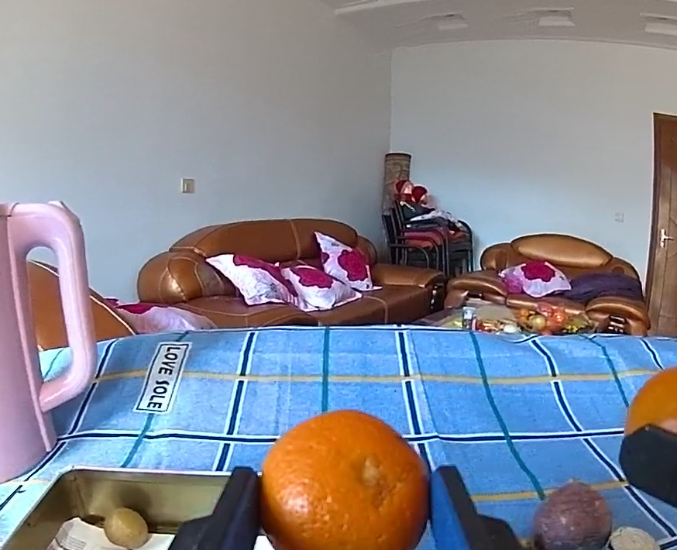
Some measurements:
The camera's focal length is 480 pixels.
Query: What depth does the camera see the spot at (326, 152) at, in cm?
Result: 393.0 cm, roughly.
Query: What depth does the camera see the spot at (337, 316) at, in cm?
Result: 253.1 cm, roughly.
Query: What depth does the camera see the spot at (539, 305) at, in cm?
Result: 260.1 cm, roughly.
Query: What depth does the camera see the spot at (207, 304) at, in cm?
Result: 224.2 cm, roughly.
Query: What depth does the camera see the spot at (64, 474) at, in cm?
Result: 22.9 cm, roughly.
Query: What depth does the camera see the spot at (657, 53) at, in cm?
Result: 332.9 cm, roughly.
